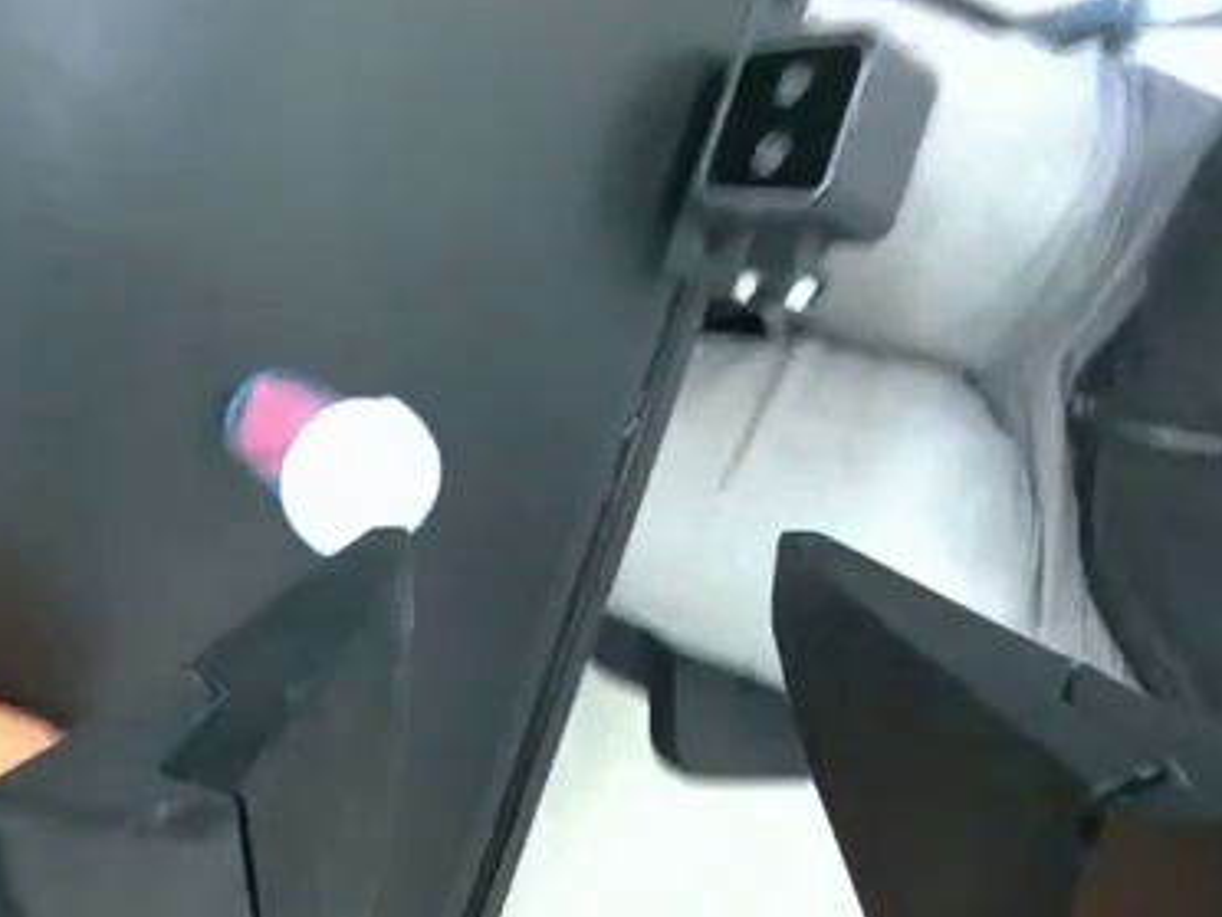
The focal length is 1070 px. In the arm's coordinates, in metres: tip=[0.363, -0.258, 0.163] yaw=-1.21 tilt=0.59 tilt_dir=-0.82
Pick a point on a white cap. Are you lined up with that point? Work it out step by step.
White cap: pixel (330, 471)
Where the gripper would land: (272, 431)
Error right in the image: about 0.007 m
Error up in the image: about -0.006 m
Image right, in the arm's axes = (cos(yaw), sin(yaw)) = (cos(-1.21), sin(-1.21)) = (0.353, -0.936)
Image up, in the arm's axes = (-sin(yaw), cos(yaw)) = (0.936, 0.353)
Move = error right * image right + error up * image up = 0.007 * (0.353, -0.936) + (-0.006) * (0.936, 0.353) = (-0.003, -0.009) m
Goal = tip + move = (0.363, -0.258) + (-0.003, -0.009) = (0.360, -0.267) m
Length of the move = sqrt((-0.003)^2 + (-0.009)^2) = 0.009 m
Lined up (within 0.02 m)? 0.009 < 0.02, so yes
